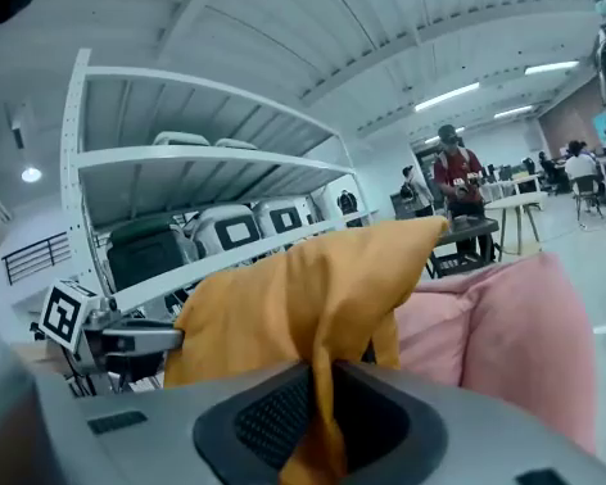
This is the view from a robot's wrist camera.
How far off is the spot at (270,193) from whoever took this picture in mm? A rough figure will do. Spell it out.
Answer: one thousand six hundred thirty millimetres
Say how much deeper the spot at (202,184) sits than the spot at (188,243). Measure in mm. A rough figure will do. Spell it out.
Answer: two hundred forty-two millimetres
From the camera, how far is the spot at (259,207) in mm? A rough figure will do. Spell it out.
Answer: one thousand one hundred thirty millimetres
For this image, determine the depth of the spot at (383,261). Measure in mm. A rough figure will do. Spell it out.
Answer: one hundred one millimetres
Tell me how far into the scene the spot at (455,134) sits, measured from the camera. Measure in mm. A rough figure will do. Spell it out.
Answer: one thousand three hundred fifty millimetres
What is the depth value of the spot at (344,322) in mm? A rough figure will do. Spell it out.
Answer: ninety-five millimetres
